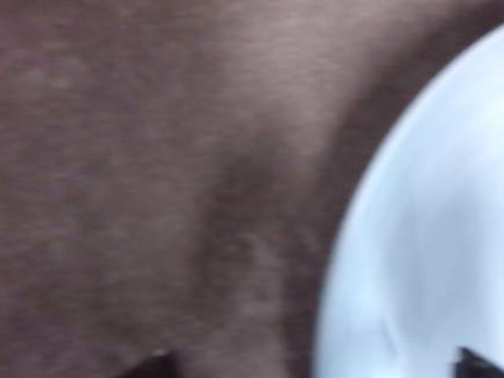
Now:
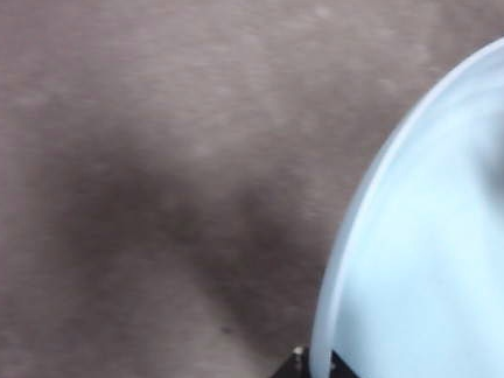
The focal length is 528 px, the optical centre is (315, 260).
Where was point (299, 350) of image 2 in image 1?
on the gripper
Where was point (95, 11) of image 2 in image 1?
out of view
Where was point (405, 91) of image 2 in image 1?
out of view
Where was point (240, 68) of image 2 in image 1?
out of view
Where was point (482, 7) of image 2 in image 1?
out of view
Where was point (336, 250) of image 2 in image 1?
moved
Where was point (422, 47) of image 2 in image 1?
out of view
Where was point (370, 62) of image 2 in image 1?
out of view
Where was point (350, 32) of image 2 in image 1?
out of view
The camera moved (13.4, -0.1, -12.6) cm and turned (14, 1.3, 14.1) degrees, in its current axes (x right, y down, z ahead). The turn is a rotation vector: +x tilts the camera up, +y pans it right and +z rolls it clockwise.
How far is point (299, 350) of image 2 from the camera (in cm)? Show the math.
Same point in image 1: it moves with the camera, so can't triangulate
Depth ≈ 13.1 cm
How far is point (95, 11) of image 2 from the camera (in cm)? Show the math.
Same point in image 1: out of view, so can't triangulate
Depth ≈ 32.5 cm
